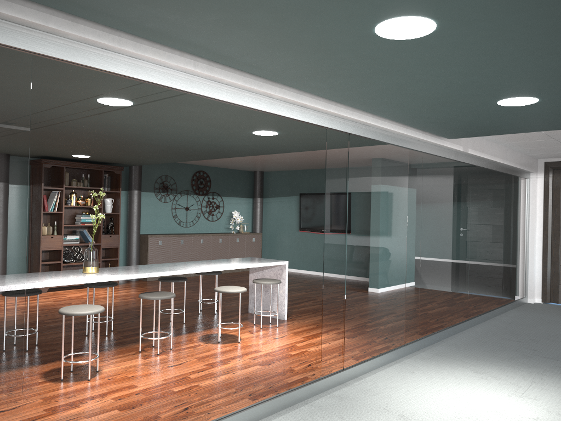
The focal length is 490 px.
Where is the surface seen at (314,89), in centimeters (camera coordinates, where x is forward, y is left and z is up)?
(302, -21, 75)

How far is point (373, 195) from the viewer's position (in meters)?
3.96

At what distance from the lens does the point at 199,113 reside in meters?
3.85

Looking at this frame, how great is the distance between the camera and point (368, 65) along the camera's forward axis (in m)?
2.51

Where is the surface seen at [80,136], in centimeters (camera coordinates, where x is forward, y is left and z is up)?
(522, 215, 79)

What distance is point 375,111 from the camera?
359 cm

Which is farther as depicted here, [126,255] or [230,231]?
[230,231]

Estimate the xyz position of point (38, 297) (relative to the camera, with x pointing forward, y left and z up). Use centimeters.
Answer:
(445, 222, -79)

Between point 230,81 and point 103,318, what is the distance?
3.95 meters

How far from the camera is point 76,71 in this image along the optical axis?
275 cm

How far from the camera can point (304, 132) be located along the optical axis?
4.60 m

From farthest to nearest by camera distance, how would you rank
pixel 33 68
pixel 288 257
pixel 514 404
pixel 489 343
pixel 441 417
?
pixel 288 257 > pixel 489 343 > pixel 514 404 > pixel 441 417 > pixel 33 68

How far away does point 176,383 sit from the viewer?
3.55 m

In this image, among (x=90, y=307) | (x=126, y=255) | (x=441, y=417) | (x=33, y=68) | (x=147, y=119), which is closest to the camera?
(x=33, y=68)

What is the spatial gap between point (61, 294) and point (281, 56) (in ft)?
19.8

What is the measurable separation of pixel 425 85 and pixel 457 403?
6.94 ft

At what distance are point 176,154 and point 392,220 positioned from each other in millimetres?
3493

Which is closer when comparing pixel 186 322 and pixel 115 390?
pixel 115 390

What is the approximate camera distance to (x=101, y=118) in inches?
163

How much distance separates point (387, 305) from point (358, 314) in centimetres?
47

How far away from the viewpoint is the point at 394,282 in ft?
13.9

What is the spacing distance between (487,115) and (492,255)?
3.06 metres

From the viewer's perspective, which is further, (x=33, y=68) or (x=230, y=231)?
(x=230, y=231)
